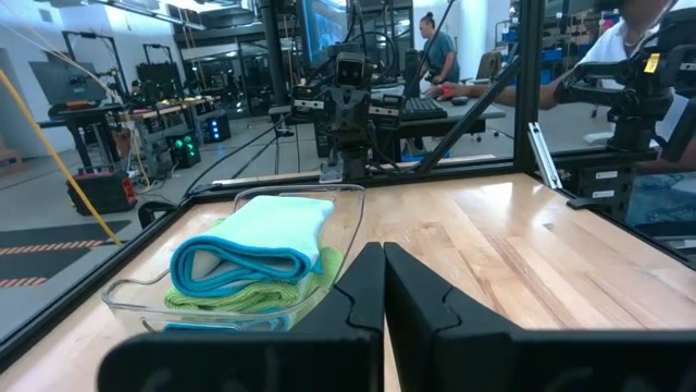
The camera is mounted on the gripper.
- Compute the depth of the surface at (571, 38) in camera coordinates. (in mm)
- Roughly 3781 mm.
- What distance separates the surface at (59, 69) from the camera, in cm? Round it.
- Roughly 342 cm.
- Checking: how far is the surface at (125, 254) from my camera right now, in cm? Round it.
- Roughly 53 cm.
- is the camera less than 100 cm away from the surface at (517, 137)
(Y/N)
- Y.
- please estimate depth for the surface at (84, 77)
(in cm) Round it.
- Roughly 354 cm.
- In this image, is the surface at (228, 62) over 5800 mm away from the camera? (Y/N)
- N.
